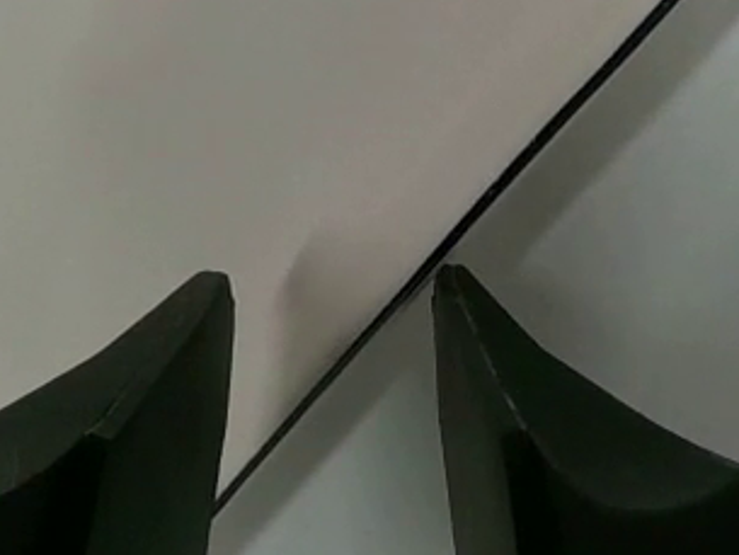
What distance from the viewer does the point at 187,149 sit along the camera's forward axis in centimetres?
19.9

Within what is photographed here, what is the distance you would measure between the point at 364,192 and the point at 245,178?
2.7 centimetres

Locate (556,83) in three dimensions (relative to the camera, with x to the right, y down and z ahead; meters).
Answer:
(0.031, -0.032, 0.157)

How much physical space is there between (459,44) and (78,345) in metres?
0.12

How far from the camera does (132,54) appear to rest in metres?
0.20

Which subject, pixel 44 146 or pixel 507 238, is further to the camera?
pixel 44 146

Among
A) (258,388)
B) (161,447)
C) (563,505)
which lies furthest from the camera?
(258,388)

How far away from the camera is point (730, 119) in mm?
147

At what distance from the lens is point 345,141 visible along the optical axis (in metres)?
0.18

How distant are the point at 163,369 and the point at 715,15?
0.10 metres

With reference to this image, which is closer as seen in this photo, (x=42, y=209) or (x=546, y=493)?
(x=546, y=493)

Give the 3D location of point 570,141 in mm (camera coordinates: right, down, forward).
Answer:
(33, -23, 158)

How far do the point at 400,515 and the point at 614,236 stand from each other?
0.07 metres

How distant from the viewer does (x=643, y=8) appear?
146 mm

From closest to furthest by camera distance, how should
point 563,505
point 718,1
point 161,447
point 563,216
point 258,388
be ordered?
1. point 563,505
2. point 161,447
3. point 718,1
4. point 563,216
5. point 258,388

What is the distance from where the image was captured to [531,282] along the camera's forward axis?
0.556 ft

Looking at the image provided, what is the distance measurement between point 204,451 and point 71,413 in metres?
0.04

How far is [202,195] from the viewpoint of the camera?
0.657 feet

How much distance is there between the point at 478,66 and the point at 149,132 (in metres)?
0.08

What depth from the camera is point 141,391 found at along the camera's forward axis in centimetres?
9.6

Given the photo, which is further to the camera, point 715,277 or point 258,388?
point 258,388

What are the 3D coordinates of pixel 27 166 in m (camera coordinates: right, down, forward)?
(-0.080, -0.026, 0.223)

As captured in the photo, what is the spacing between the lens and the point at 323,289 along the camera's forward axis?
0.19 m
